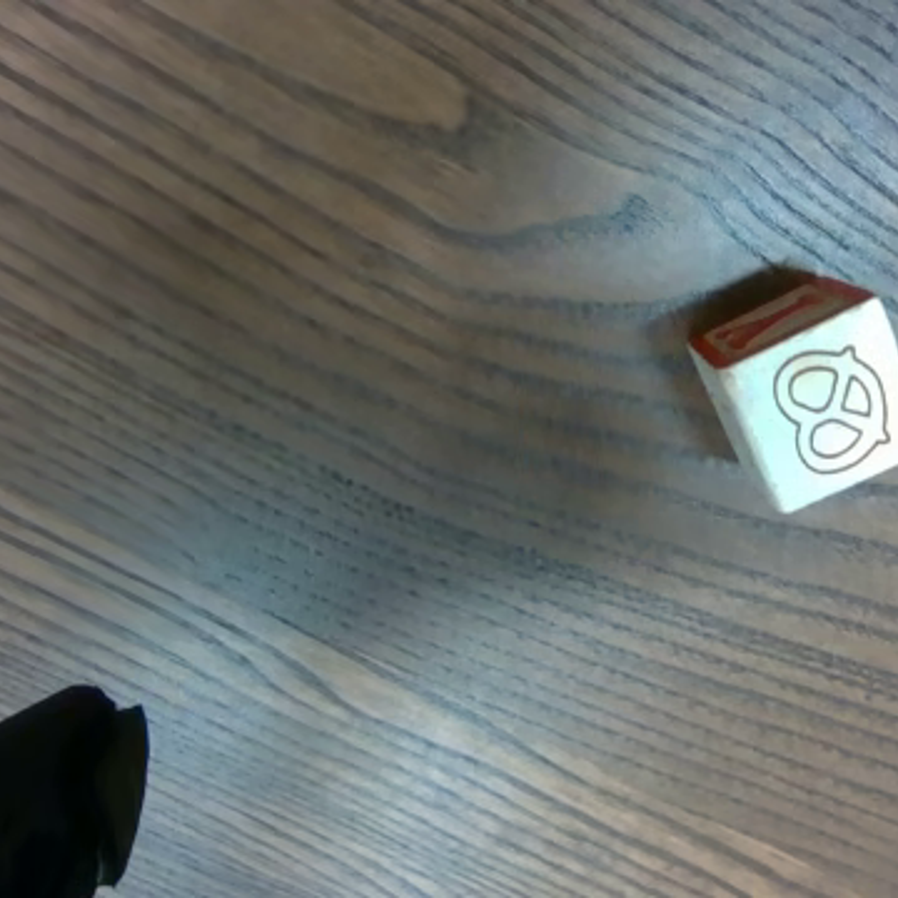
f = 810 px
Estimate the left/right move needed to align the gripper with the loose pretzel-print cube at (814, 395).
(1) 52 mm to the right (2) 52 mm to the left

1

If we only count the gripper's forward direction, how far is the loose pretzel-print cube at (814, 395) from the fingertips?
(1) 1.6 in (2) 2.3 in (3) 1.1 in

2

